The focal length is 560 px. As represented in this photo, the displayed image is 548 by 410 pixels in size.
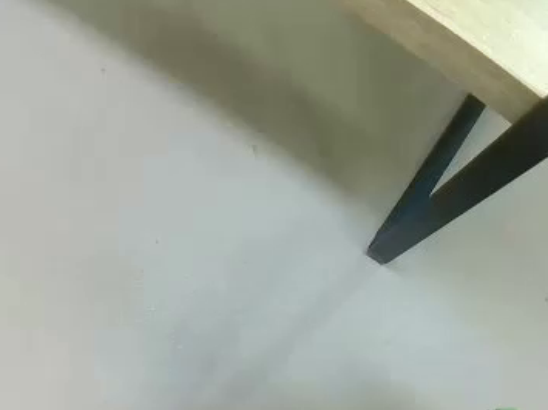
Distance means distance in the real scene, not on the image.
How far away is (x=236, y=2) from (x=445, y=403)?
234 millimetres

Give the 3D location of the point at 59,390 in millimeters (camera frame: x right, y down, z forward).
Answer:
(-107, 88, 252)

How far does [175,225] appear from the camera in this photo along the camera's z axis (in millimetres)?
269

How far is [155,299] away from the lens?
26.0 centimetres

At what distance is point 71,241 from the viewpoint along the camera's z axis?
0.271 metres

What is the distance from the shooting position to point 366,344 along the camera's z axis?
0.248 m

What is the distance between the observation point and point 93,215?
0.273m

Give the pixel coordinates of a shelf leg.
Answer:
[516, 148]

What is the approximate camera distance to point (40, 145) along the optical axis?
0.286 meters

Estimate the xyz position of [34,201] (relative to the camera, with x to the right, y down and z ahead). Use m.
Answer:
(-0.125, -0.004, 0.278)

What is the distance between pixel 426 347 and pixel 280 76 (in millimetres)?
153

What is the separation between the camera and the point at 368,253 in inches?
10.19

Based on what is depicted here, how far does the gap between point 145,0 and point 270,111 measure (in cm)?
10.4

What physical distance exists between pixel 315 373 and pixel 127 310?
0.309 feet

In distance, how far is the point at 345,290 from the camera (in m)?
0.255
